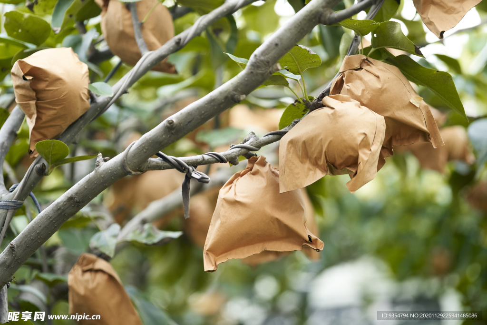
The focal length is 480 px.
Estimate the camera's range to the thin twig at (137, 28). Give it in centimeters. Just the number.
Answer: 71.9
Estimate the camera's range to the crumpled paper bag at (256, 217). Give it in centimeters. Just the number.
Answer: 54.2
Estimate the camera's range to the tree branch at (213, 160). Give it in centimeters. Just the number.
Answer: 55.6
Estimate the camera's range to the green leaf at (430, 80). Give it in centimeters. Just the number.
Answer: 59.6
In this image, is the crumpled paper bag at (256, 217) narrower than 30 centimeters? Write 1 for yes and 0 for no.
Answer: 1
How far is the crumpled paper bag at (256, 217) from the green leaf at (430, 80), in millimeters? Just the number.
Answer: 279
